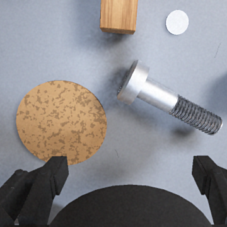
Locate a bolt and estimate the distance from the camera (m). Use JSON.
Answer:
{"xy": [165, 99], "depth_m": 0.175}

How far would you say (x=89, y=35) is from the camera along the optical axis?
19.1 centimetres

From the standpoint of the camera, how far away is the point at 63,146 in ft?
0.705

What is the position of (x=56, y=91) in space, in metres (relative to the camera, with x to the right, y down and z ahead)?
(-0.053, -0.020, 0.201)

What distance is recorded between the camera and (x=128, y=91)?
166 mm

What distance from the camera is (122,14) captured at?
0.159m

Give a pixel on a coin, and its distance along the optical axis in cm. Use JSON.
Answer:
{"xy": [176, 22], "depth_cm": 18.4}

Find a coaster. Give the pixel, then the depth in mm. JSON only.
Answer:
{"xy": [61, 121], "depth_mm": 208}

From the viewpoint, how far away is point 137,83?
0.163 meters

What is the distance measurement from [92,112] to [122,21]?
86 millimetres

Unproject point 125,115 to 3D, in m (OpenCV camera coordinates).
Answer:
(0.012, 0.002, 0.210)

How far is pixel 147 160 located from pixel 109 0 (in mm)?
153

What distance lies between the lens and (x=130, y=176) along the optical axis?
22.7 centimetres

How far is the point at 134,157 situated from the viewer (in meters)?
0.221

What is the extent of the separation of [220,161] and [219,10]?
0.490 ft

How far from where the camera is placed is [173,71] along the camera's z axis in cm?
19.7
